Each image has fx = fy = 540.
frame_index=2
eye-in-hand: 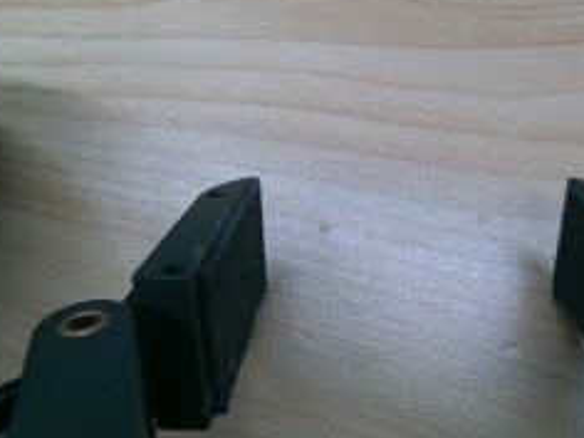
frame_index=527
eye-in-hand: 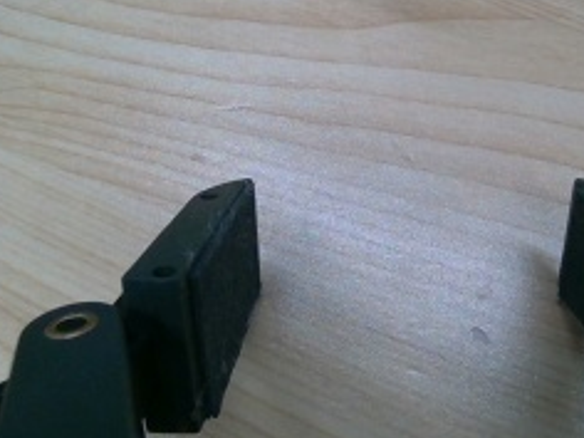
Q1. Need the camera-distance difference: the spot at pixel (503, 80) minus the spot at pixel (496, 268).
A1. 2.1 centimetres

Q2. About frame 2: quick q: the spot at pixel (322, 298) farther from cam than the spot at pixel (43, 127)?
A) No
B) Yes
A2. A

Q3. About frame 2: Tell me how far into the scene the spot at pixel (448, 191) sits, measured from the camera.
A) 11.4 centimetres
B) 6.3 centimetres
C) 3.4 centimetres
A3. A

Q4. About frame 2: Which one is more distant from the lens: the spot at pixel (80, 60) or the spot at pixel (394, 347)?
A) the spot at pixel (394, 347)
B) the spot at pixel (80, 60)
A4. B

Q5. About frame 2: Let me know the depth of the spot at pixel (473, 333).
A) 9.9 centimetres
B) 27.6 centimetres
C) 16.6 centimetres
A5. A

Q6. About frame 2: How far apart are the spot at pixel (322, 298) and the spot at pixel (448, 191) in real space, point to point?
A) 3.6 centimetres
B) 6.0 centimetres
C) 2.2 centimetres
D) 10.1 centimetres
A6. A

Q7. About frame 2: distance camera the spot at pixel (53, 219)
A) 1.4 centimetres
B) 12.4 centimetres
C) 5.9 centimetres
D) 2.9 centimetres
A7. B

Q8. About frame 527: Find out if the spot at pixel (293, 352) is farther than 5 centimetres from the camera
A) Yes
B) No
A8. A

